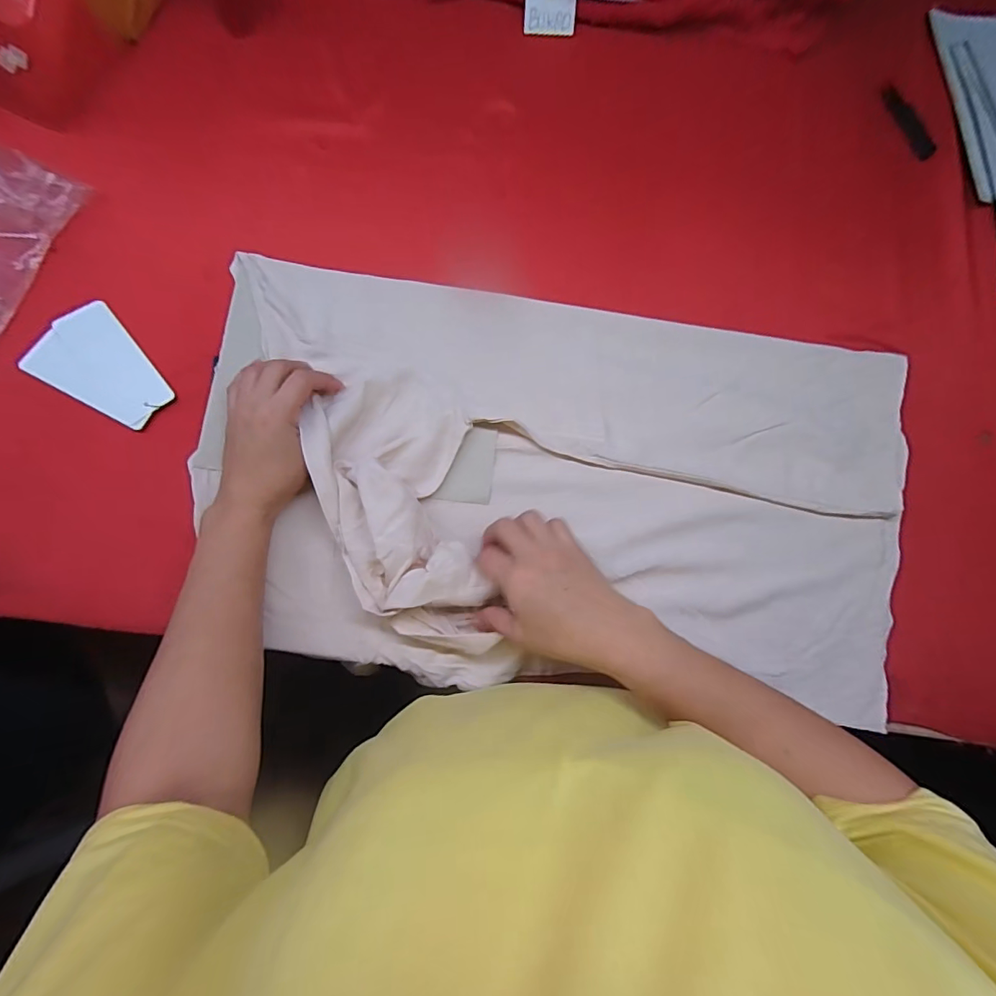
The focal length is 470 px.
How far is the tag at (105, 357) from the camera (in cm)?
40.9
